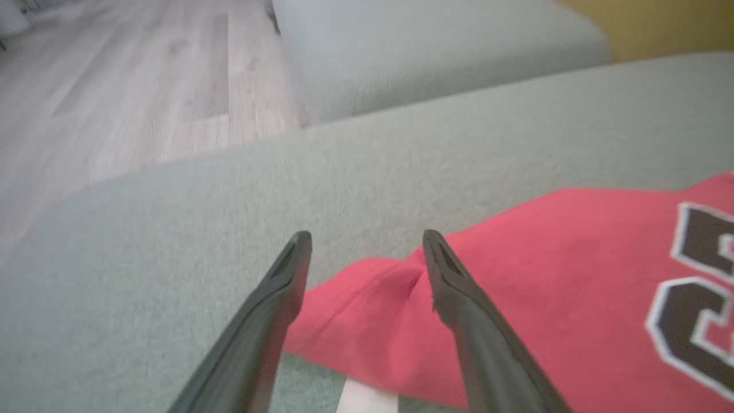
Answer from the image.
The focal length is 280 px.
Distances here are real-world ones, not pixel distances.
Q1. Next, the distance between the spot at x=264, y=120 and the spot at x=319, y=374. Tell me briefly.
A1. About 0.977 m.

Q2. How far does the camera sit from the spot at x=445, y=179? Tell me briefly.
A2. 0.220 m or so.

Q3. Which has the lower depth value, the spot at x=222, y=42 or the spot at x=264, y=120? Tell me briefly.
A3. It looks like the spot at x=264, y=120 is nearer.

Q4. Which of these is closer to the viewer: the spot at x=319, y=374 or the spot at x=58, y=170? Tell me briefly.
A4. The nearer one is the spot at x=319, y=374.

